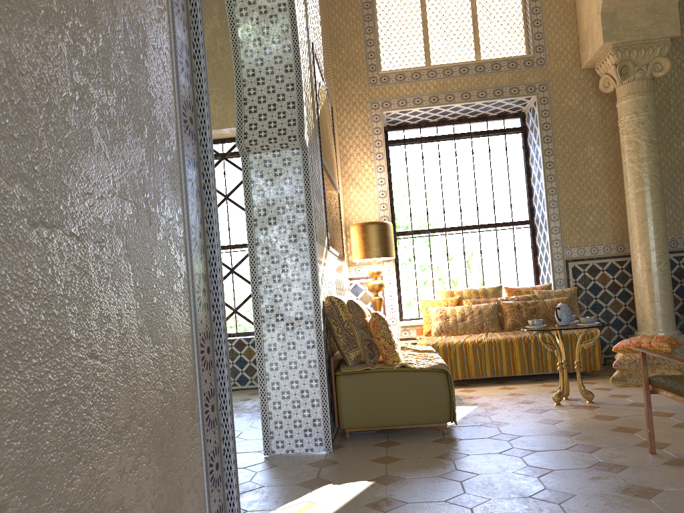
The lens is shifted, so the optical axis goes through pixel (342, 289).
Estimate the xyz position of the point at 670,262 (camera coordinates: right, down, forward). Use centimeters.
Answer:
(584, -49, 1052)

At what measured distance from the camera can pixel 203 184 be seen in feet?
8.36

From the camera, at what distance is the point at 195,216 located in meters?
2.39

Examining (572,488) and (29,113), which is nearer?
(29,113)

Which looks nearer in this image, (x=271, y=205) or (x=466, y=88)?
(x=271, y=205)

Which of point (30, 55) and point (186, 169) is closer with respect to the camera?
point (30, 55)

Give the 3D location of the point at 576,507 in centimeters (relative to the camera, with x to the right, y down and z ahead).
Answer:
(158, 147, 399)

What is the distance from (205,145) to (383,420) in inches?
172

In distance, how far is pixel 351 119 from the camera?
11.0 m

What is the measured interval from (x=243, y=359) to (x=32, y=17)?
33.0ft

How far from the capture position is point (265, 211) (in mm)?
6065

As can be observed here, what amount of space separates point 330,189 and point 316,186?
9.06ft

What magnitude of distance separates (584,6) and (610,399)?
22.9ft

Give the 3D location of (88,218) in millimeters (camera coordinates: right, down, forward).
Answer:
(-661, -186, 1542)

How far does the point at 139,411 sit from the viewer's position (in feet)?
5.75

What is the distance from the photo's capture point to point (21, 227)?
1.26 meters

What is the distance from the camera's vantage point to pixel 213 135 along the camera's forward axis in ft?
38.1

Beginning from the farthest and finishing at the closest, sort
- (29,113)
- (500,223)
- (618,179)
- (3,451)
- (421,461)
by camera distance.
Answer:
(500,223), (618,179), (421,461), (29,113), (3,451)

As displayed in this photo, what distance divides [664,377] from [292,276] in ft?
11.5

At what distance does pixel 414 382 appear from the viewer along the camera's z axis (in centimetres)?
628

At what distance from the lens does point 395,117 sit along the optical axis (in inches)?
448

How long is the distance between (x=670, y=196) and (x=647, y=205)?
1.24m

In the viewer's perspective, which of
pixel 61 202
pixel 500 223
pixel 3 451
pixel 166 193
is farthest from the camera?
pixel 500 223
